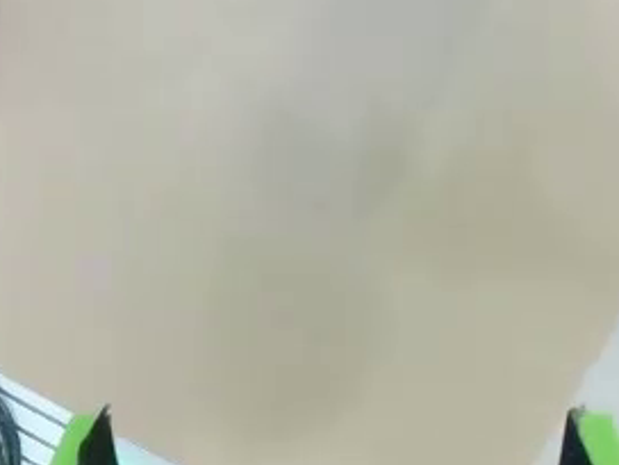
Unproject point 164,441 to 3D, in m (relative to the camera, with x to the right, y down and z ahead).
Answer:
(-0.098, 0.142, 0.536)

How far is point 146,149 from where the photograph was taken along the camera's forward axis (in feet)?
1.590

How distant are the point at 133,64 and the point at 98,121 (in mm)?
42

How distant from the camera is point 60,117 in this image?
490mm

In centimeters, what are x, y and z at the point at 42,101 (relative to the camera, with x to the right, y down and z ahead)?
(-16.8, -8.2, 49.0)

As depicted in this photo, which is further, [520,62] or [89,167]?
[89,167]

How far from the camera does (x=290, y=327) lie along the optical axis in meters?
0.497

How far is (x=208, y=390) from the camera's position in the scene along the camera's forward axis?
1.703 ft

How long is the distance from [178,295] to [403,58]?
0.201 m

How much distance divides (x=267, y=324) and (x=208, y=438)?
0.312 ft

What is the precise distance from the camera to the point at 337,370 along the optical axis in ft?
1.638

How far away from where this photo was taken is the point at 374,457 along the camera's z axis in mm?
511

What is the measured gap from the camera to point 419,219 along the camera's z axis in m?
0.466

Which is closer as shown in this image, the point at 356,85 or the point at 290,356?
the point at 356,85

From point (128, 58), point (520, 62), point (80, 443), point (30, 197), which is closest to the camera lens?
point (80, 443)

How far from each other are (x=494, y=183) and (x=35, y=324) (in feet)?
1.033

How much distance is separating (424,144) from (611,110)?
0.354ft

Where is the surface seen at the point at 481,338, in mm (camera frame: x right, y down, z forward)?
(103, 63, 478)

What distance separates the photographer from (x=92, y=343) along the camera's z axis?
526mm

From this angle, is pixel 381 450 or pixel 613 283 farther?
pixel 381 450

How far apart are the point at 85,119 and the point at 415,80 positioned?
0.202 m

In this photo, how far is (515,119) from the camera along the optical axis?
0.441 metres

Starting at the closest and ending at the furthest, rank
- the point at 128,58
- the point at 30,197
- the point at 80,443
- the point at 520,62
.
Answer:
the point at 80,443
the point at 520,62
the point at 128,58
the point at 30,197
